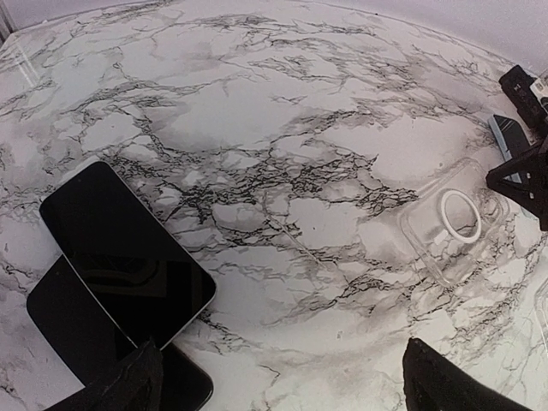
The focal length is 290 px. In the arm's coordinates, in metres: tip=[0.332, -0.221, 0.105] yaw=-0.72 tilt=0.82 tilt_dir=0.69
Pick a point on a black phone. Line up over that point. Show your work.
Black phone: pixel (81, 338)
Where the gripper would land: (258, 342)
Offset right in the image ≈ -0.125 m
Offset up in the image ≈ -0.007 m
Image right, in the arm's axes = (cos(yaw), sin(yaw)) = (cos(-0.72), sin(-0.72)) = (0.752, -0.659)
Image up, in the arm's axes = (-sin(yaw), cos(yaw)) = (0.659, 0.752)
Move = offset right × image right + offset up × image up = -0.125 × (0.752, -0.659) + (-0.007) × (0.659, 0.752) = (-0.099, 0.077) m
New position = tip + move = (0.332, -0.221) + (-0.099, 0.077) = (0.233, -0.144) m
Length of the move = √((-0.099)² + 0.077²) = 0.125 m
Already lined up (within 0.02 m)? 0.125 ≥ 0.02, so no
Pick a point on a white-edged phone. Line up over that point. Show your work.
White-edged phone: pixel (124, 253)
Where the gripper would land: (258, 342)
Offset right in the image ≈ -0.094 m
Offset up in the image ≈ 0.056 m
Image right, in the arm's axes = (cos(yaw), sin(yaw)) = (cos(-0.72), sin(-0.72)) = (0.752, -0.659)
Image up, in the arm's axes = (-sin(yaw), cos(yaw)) = (0.659, 0.752)
Move = offset right × image right + offset up × image up = -0.094 × (0.752, -0.659) + 0.056 × (0.659, 0.752) = (-0.034, 0.104) m
New position = tip + move = (0.332, -0.221) + (-0.034, 0.104) = (0.298, -0.117) m
Length of the move = √((-0.034)² + 0.104²) = 0.109 m
Already lined up (within 0.02 m)? 0.109 ≥ 0.02, so no
